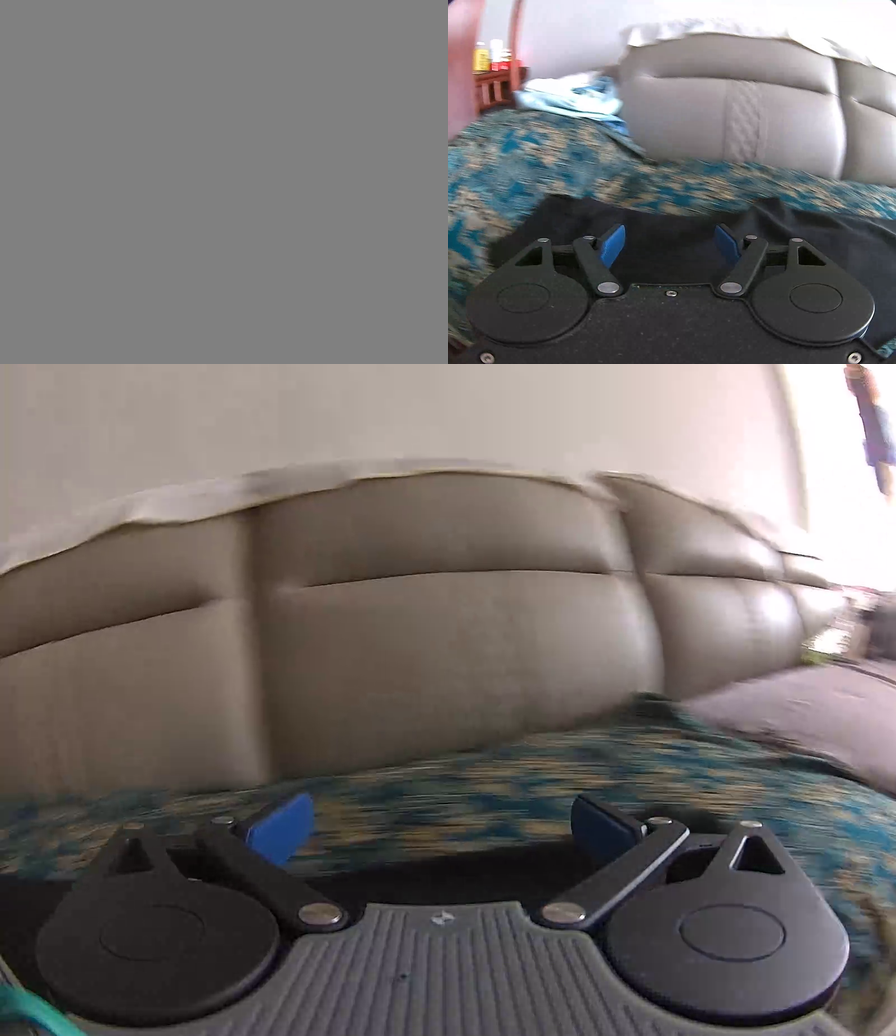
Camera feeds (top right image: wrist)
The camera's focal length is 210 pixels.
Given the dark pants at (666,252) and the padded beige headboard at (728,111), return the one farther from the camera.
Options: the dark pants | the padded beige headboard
the padded beige headboard

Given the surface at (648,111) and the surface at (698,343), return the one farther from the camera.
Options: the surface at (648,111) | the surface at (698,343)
the surface at (648,111)

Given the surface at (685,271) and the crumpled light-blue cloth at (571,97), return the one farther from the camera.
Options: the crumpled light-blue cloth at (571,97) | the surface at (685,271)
the crumpled light-blue cloth at (571,97)

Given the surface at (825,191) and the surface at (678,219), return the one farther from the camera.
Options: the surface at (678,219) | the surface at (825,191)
the surface at (825,191)

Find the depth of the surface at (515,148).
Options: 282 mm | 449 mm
282 mm

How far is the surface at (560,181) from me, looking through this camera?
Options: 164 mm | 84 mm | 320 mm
320 mm

